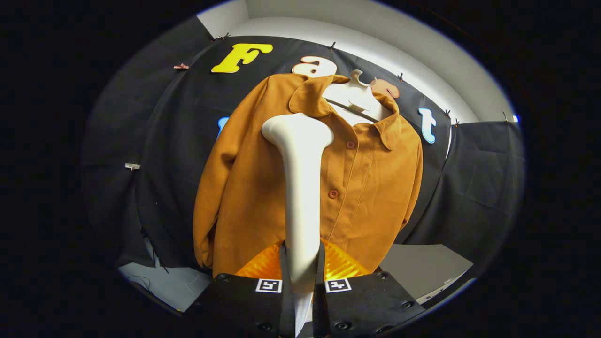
Query: Which one is closer to the lens, the orange-brown button-up jacket at <375, 188> or the white garment steamer at <300, 188>, in this image?
Result: It's the white garment steamer.
Query: Can you tell me which is farther away, the point at <352, 198> or the point at <188, 108>?
Result: Farther: the point at <188, 108>
Query: How much distance separates the camera from the point at <279, 196> in cm?
Result: It's roughly 24.2 cm from the lens.
Query: From the camera, how far is the point at <255, 203> in cm?
Result: The point at <255, 203> sits about 23.6 cm away.
Query: The point at <401, 117>: less than 10 cm from camera? Return a boolean.
Result: False
